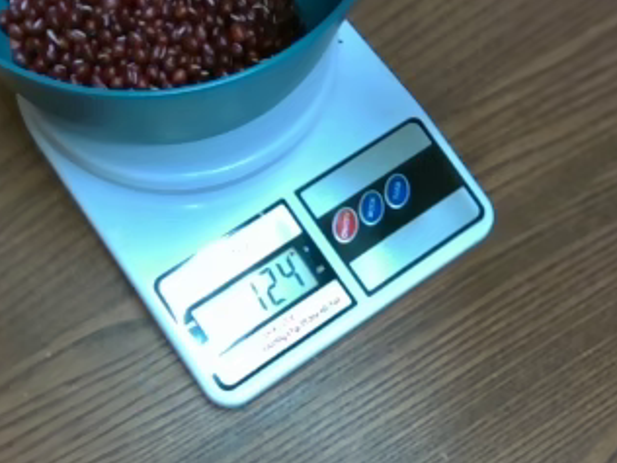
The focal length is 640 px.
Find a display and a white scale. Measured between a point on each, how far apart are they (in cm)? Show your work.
Display: at (274, 286), depth ≈ 26.7 cm
White scale: at (274, 225), depth ≈ 27.1 cm
Difference across the image ≈ 2.6 cm
Depth difference = 27.1 − 26.7 = 0.4 cm
Straight-line distance = √(difference across the image² + depth difference²) = √(2.6² + 0.4²) = 2.6 cm
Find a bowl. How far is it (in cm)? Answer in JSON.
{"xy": [192, 112], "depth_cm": 21.4}
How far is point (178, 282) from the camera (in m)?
0.264
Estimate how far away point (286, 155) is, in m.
0.275
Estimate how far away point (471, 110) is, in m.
0.312
